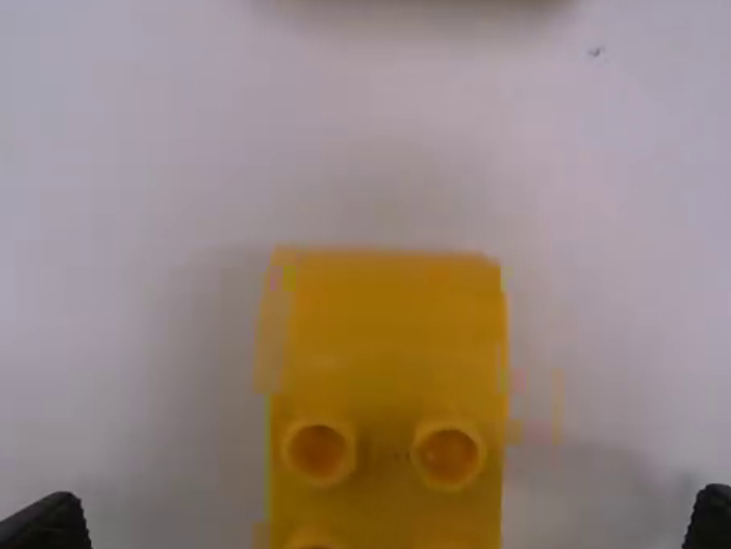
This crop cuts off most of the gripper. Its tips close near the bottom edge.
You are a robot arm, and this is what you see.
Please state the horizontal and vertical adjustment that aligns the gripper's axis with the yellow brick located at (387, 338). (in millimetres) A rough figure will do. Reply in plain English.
That's 0mm left and 32mm up.
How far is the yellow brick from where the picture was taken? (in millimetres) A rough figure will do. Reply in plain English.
I'd estimate 81mm.
